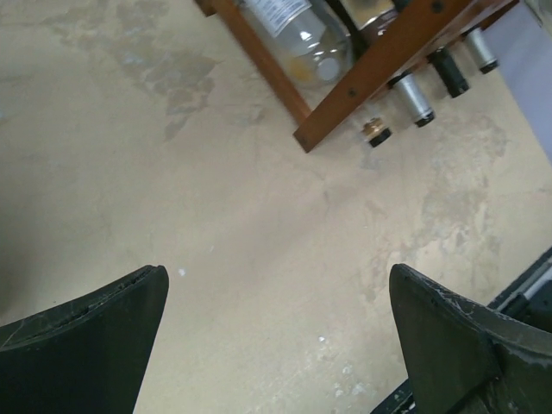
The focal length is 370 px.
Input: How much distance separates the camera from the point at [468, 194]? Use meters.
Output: Looks like 0.528 m.
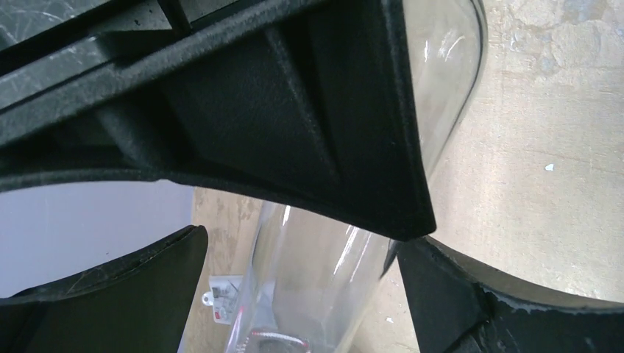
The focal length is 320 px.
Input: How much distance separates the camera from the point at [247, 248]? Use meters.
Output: Looks like 0.519 m.
